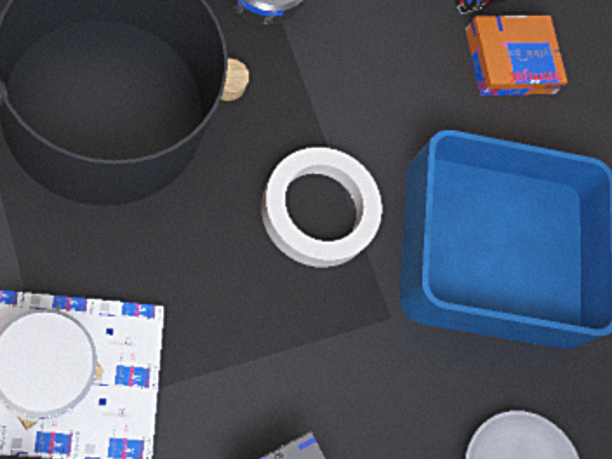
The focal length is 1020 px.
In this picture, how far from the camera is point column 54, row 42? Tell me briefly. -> Point column 54, row 42 sits about 0.956 m away.
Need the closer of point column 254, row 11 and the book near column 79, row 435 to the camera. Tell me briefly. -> The book near column 79, row 435, by the look of it.
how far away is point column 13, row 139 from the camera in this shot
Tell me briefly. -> 0.872 m or so.
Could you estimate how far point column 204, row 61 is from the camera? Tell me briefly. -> Roughly 0.937 m from the viewpoint.
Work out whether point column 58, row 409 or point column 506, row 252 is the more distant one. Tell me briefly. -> Point column 506, row 252 is deeper.
